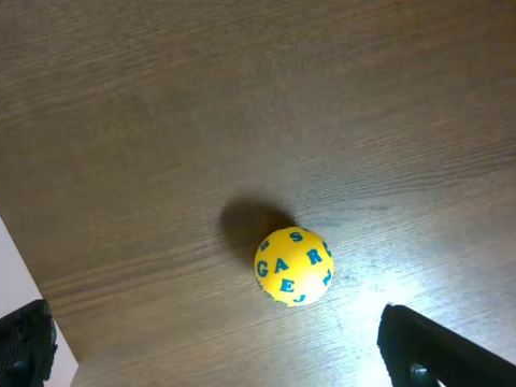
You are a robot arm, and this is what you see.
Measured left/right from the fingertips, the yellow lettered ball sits 2.2 inches to the right.
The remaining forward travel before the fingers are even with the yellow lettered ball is 5.8 inches.
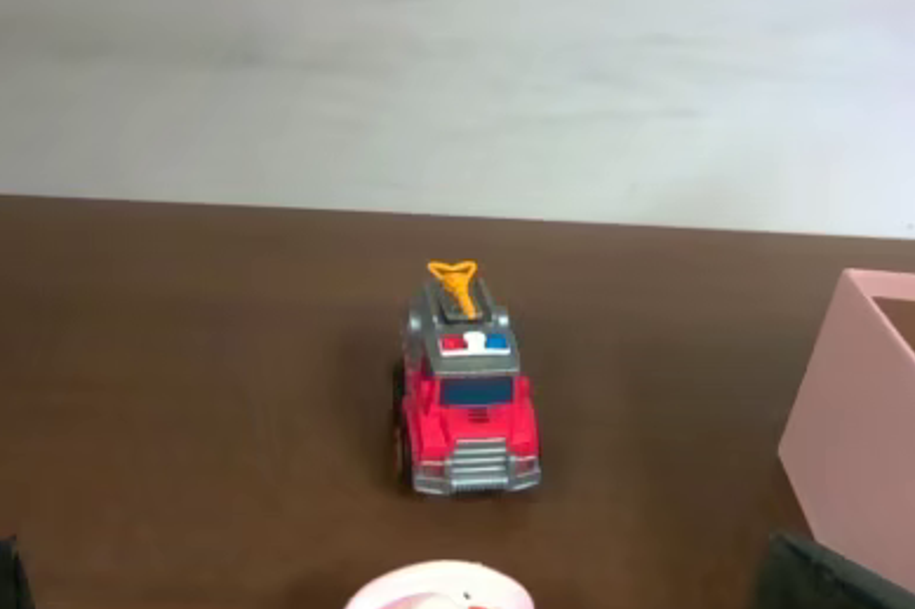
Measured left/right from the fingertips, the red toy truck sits 1.3 inches to the right.
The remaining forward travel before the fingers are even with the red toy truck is 8.1 inches.
